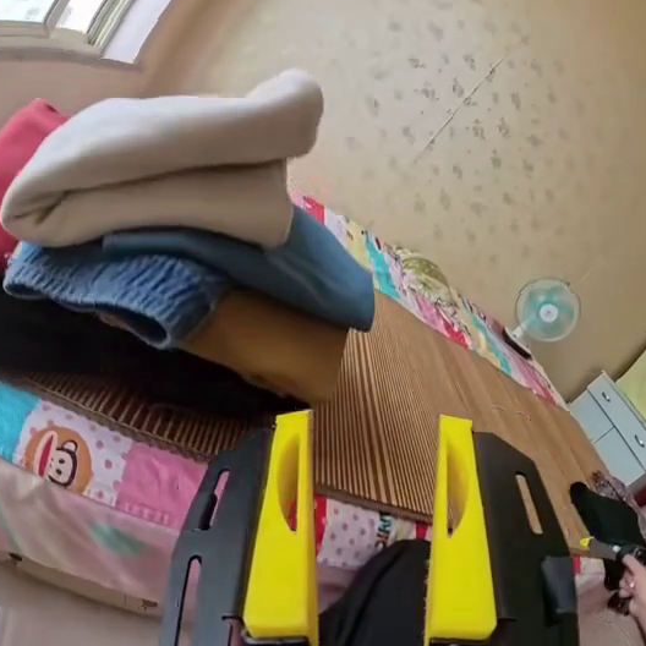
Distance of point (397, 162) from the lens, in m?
1.783 meters
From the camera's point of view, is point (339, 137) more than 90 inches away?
no
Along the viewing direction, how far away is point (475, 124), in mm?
1643 millimeters
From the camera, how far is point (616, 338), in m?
2.100 meters
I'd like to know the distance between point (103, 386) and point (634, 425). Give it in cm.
294.2 centimeters
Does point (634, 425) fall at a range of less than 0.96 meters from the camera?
no
